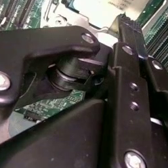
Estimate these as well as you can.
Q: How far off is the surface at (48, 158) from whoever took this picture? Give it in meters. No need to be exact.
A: The depth is 0.06 m.
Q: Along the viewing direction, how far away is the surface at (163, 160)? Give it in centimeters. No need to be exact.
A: It's about 8 cm away.
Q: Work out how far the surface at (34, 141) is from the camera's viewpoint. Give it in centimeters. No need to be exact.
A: The surface at (34, 141) sits about 7 cm away.
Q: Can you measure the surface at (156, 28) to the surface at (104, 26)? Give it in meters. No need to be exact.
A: It comes to 0.04 m.
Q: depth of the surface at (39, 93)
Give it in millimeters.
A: 108 mm or so.
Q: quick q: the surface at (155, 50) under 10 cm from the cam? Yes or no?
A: no
